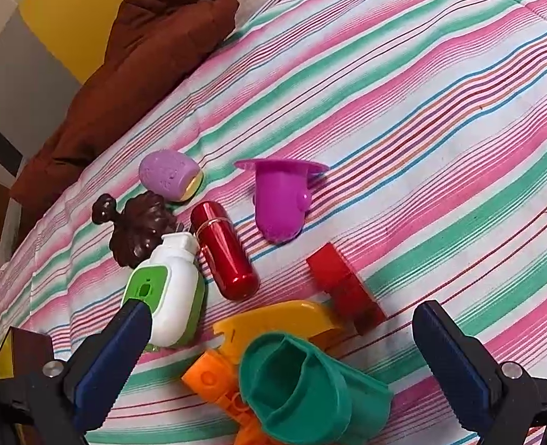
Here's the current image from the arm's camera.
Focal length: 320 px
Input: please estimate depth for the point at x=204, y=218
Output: 0.204 metres
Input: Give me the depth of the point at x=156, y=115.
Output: 0.320 metres
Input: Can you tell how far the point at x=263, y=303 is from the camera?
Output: 0.182 metres
